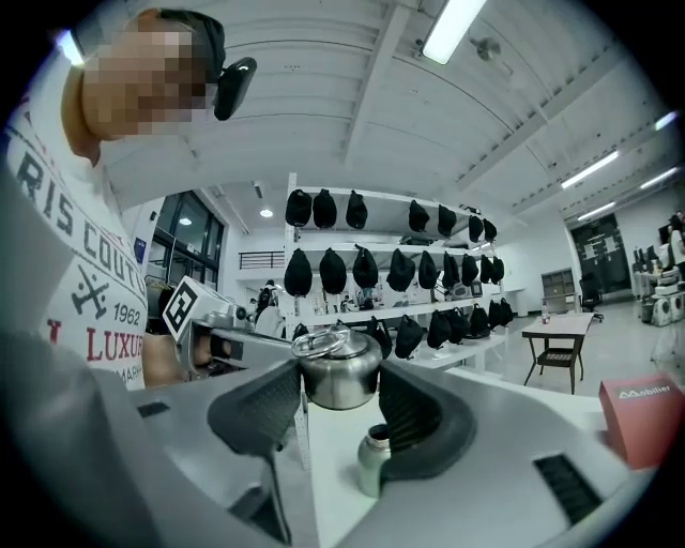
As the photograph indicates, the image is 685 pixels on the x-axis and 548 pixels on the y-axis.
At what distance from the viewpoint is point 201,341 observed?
0.133m

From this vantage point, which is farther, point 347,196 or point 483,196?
point 483,196

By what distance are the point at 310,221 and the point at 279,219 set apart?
5424 millimetres

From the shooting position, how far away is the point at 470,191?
212.9cm

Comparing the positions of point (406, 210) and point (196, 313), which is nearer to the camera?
point (196, 313)

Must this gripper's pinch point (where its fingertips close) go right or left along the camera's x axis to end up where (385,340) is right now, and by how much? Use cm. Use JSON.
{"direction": "right", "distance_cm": 24.4}

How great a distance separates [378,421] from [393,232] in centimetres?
167.9

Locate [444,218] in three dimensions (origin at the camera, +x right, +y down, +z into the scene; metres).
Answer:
(0.804, -0.482, 1.106)

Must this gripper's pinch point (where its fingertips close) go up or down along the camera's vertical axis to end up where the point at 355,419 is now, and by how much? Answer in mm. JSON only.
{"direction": "down", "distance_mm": 311}

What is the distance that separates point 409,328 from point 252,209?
6186 mm

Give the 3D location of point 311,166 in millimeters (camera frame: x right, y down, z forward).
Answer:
(-375, -1403, 1740)

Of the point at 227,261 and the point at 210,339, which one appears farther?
the point at 227,261

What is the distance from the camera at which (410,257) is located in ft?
3.611

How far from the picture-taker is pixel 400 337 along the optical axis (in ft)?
2.824

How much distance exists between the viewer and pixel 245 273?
603.0 cm

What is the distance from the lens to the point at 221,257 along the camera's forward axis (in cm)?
518.8

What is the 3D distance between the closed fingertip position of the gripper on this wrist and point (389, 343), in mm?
836

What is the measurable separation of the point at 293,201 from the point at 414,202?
856 millimetres

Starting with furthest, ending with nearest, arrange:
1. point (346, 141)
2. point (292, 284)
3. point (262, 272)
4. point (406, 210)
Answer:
point (262, 272), point (346, 141), point (406, 210), point (292, 284)

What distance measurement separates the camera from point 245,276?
601.2 cm

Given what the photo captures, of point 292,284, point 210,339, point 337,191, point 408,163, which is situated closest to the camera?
point 210,339

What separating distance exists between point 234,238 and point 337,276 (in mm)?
6732

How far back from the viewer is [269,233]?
6430 mm

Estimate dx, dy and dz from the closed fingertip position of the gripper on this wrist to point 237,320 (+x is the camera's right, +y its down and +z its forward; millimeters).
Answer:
(-138, 3, 91)

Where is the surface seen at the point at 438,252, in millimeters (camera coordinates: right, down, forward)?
(705, -207, 1081)

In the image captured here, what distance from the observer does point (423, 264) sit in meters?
0.999

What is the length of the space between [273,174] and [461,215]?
84.72 inches
